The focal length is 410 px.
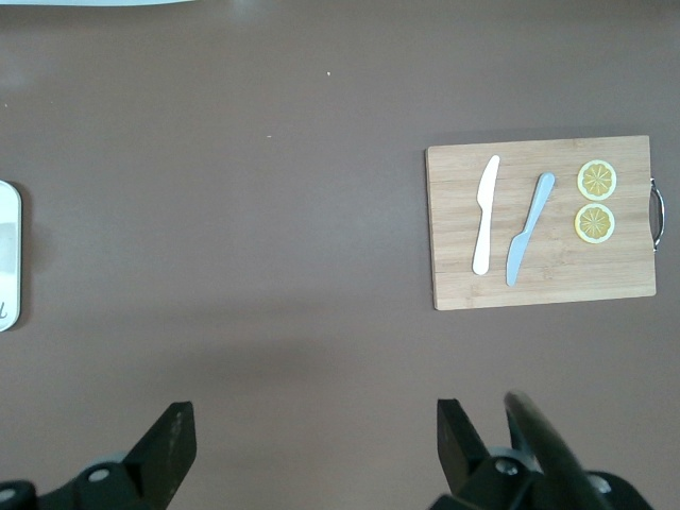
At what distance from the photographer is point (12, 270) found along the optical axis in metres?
0.590

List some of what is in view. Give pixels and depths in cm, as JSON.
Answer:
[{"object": "wooden cutting board", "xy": [542, 221], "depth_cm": 59.6}]

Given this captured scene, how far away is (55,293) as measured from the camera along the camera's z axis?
1.958 feet

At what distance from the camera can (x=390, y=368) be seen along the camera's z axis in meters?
0.605

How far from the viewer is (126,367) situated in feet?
1.965

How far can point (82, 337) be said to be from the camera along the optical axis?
0.598 metres

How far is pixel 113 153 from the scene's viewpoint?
596mm

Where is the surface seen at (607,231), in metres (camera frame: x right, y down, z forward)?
(0.388, -0.038, 0.599)

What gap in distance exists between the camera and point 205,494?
601mm

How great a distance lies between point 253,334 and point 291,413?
0.130 meters

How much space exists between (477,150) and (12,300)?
709mm

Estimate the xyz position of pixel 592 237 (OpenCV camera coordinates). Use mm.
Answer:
(366, -28, 598)

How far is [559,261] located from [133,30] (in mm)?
709

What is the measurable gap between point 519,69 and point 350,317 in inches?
17.47

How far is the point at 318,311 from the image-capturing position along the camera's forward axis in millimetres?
603
